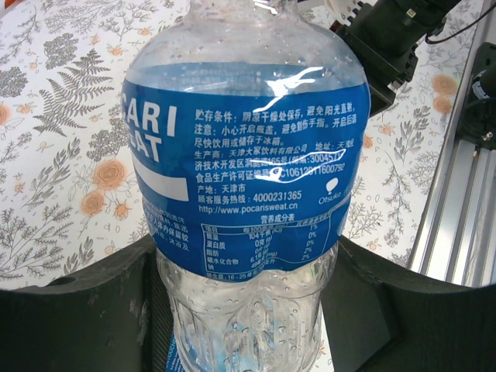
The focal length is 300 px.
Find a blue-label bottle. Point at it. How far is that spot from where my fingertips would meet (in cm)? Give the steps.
Where the fingertips would meet: at (247, 224), depth ≈ 14.9 cm
Blue-label bottle: at (241, 154), depth ≈ 5.9 cm
Forward = object depth - fingertip depth = 5.9 - 14.9 = -9.0 cm
Right of the fingertips ≈ -0.2 cm
Down from the fingertips ≈ -2.5 cm
Straight-line distance = √(forward² + right² + down²) = √((-9.0)² + (-0.2)² + (-2.5)²) = 9.3 cm
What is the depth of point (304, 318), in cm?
10.2
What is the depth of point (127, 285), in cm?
8.2
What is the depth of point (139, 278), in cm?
9.0
